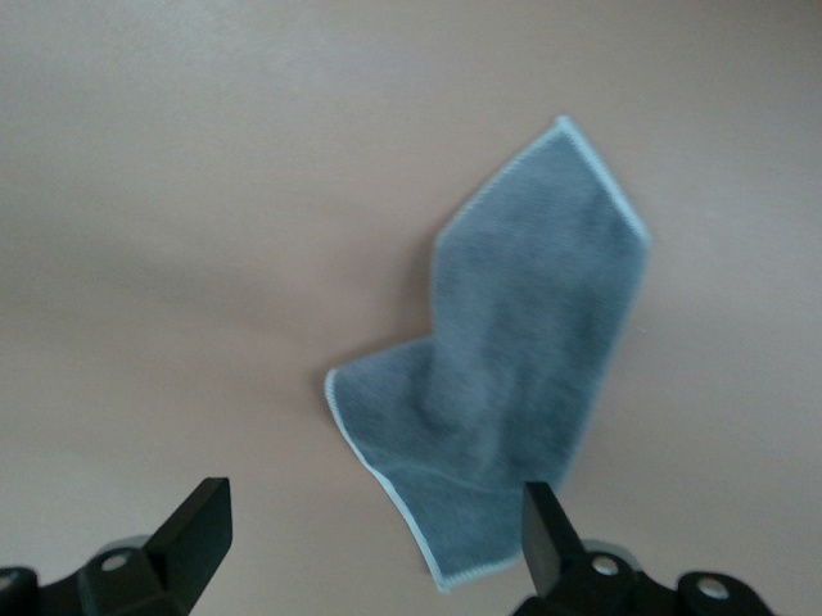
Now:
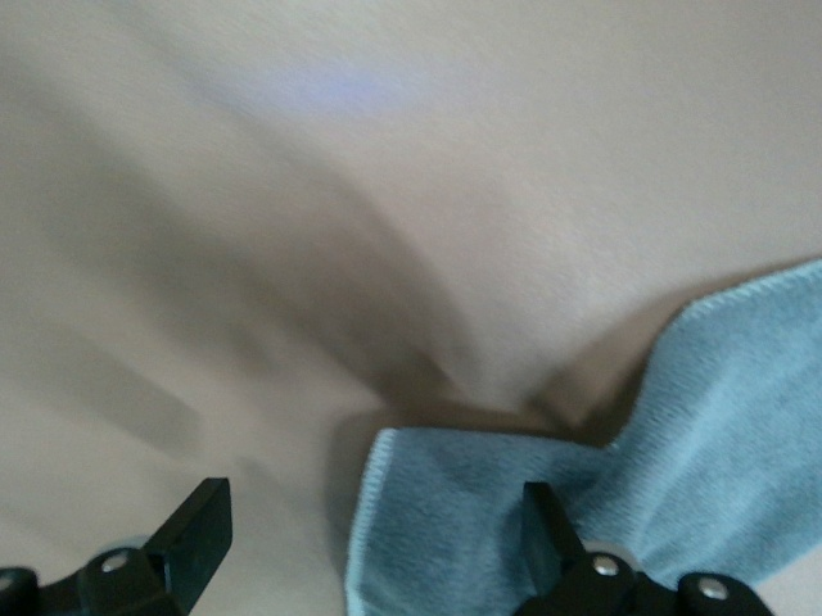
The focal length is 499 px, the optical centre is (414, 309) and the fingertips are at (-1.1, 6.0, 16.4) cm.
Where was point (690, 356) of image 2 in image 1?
[447, 279]
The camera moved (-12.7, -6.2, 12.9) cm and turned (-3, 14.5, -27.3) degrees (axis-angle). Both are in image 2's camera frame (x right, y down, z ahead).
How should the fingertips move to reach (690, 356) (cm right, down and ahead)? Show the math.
In image 1: (447, 279)
Lens distortion: small
Without the rotation = (447, 279) rotated by (3, -14.5, 27.3) degrees = (341, 242)
Disparity in x = 341 - 690 = -349 px
Pixels from centre = 341 - 414 = -73 px
Depth = (focal length × move right - pixels from centre × move ahead) / disparity = (499 × (-12.7) - (-73) × 12.9) / (-349) = (-6337.3 - (-941.7)) / (-349) = -5395.6 / (-349) = 15.5 cm
Right of the camera = (x - centre x) × depth / focal length = (690 - 414) × 15.5 / 499 = 8.6 cm
Down from the camera = (y - centre y) × depth / focal length = (356 - 309) × 15.5 / 499 = 1.5 cm
Offset = (right, down, depth) - fingertips = (8.6, 1.5, 15.5) - (-1.1, 6.0, 16.4) = (9.7, -4.5, -0.9) cm
Between the fingers? no
